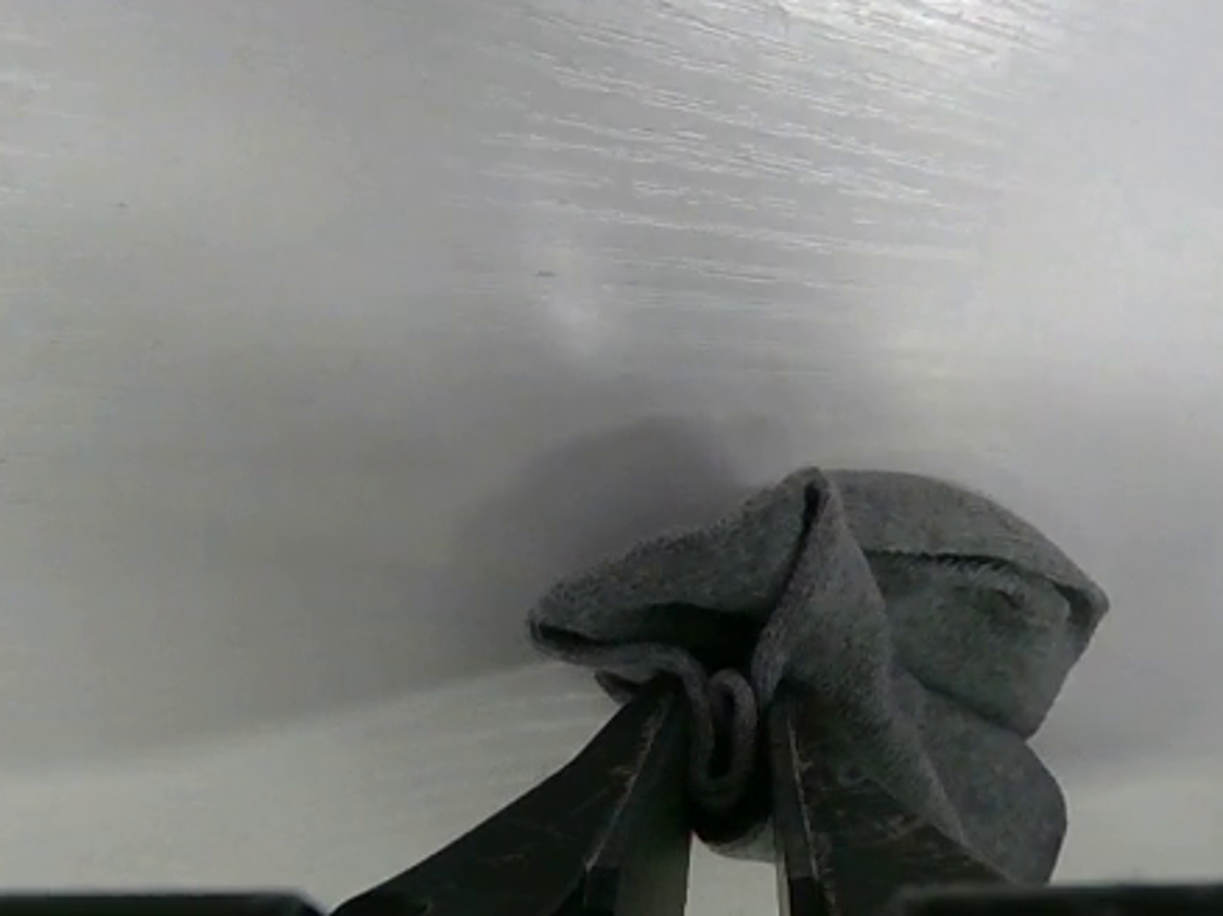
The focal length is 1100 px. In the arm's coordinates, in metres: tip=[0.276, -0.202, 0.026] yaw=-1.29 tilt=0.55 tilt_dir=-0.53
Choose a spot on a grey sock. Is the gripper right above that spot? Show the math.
Grey sock: pixel (880, 593)
Going straight down, the gripper lands at: (730, 698)
Error right in the image ≈ 0.025 m
Error up in the image ≈ 0.010 m
Image right, in the arm's axes = (cos(yaw), sin(yaw)) = (cos(-1.29), sin(-1.29)) = (0.277, -0.961)
Image up, in the arm's axes = (-sin(yaw), cos(yaw)) = (0.961, 0.277)
Move = error right · image right + error up · image up = 0.025 · (0.277, -0.961) + 0.010 · (0.961, 0.277) = (0.017, -0.021) m
New position = tip + move = (0.276, -0.202) + (0.017, -0.021) = (0.293, -0.223) m
Length of the move = √(0.017² + (-0.021)²) = 0.027 m
Lined up (within 0.02 m)? 0.027 ≥ 0.02, so no
